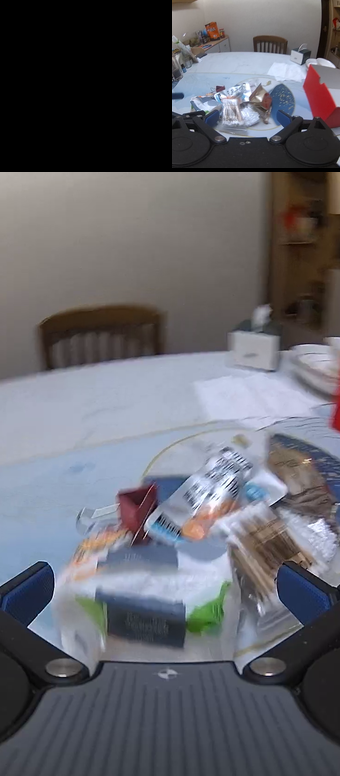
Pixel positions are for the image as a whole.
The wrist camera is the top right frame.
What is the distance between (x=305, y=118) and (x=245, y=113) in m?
0.19

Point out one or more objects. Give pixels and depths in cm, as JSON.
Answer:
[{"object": "red box", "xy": [328, 98], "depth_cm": 19.5}]

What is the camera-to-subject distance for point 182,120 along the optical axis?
0.06 metres

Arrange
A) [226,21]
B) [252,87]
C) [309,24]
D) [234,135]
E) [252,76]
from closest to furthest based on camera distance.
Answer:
[234,135] < [252,87] < [252,76] < [309,24] < [226,21]

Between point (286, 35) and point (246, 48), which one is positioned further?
point (246, 48)

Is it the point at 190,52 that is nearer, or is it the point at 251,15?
the point at 190,52

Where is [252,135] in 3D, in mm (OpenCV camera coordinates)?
(-7, 135, 227)

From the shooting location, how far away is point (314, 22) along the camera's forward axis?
0.90 m

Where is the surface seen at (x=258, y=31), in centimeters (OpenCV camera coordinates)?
(3.7, -69.0, 114.3)

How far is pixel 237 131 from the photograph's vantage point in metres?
0.24

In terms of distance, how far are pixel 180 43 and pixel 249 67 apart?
1.650 feet

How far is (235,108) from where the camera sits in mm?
243

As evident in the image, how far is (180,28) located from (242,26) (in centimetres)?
79.1

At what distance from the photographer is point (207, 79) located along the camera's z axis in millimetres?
433

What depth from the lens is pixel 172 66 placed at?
0.39 meters

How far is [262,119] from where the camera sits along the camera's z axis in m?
0.26

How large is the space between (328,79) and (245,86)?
364mm

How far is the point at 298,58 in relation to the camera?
0.53m
